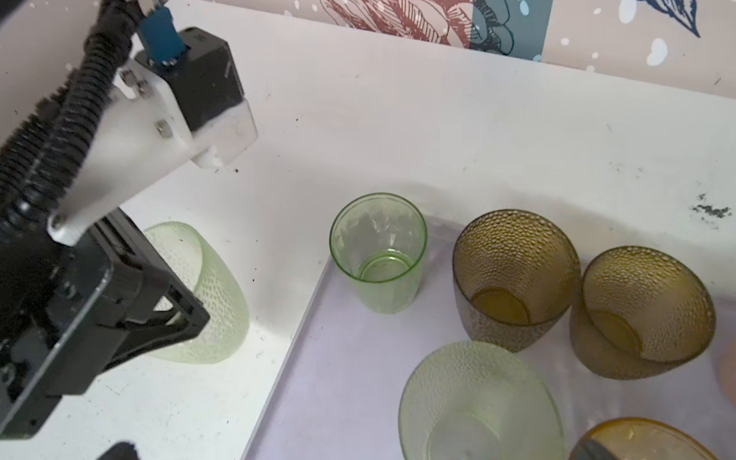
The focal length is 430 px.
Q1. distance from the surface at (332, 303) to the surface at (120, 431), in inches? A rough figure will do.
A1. Approximately 8 in.

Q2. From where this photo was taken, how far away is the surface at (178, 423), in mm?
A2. Approximately 356 mm.

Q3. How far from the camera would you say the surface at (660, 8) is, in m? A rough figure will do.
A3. Approximately 0.43 m.

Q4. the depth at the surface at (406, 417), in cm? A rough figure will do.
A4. Approximately 23 cm.

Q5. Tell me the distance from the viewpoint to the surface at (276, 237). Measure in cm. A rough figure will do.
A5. Approximately 43 cm.

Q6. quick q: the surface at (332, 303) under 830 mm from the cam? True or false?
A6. True.

